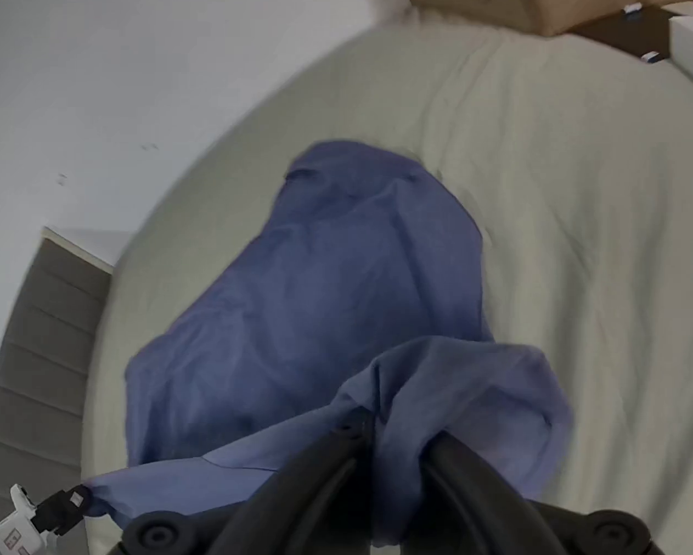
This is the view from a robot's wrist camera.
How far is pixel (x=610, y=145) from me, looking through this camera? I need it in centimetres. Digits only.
20.1

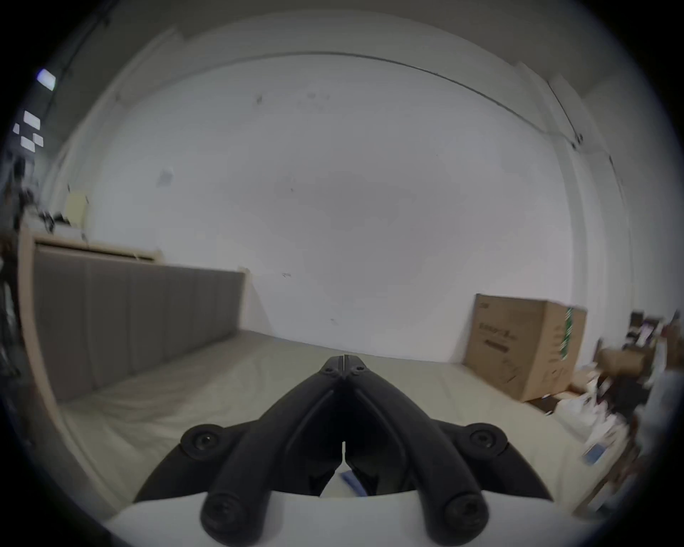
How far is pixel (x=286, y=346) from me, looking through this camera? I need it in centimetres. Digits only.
109.8

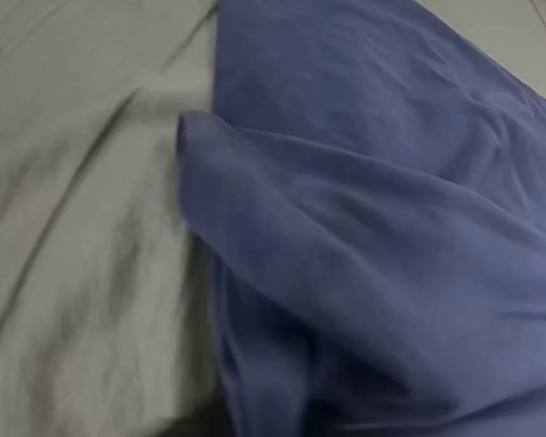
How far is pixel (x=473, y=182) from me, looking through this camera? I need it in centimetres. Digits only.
20.8

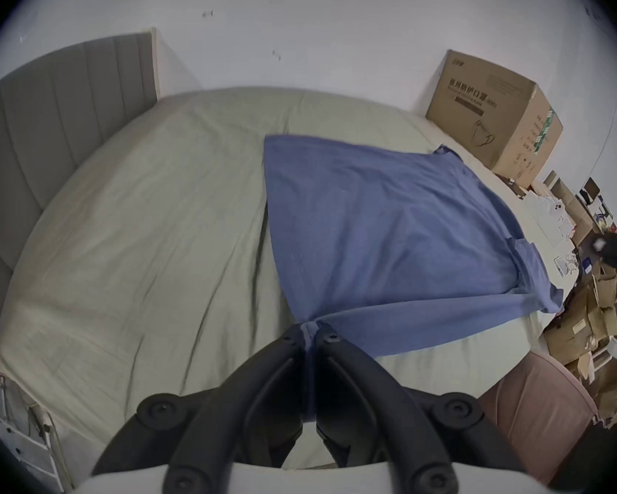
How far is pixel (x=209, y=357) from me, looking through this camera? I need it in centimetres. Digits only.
15.3

